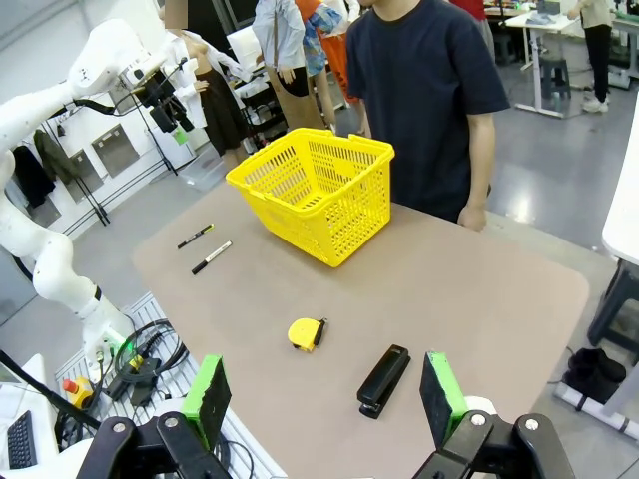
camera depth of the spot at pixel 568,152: 230.0 centimetres.
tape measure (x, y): 305,334
